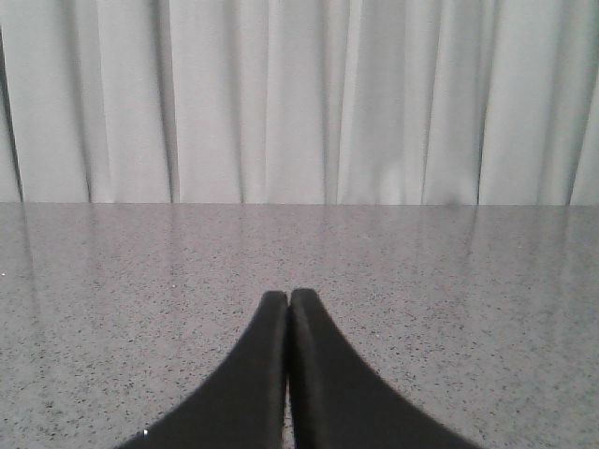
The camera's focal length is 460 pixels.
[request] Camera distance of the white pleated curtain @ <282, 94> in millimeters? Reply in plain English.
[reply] That's 711 millimeters.
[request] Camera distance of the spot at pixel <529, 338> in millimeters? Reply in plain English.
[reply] That's 377 millimeters.
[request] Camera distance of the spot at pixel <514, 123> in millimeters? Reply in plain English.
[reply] That's 733 millimeters.
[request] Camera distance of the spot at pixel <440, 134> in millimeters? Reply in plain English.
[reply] That's 736 millimeters.
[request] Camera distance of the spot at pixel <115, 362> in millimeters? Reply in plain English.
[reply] That's 341 millimeters.
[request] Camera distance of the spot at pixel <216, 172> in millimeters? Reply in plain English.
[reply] That's 751 millimeters.
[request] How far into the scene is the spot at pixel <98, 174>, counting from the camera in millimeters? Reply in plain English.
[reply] It's 755 millimeters away.
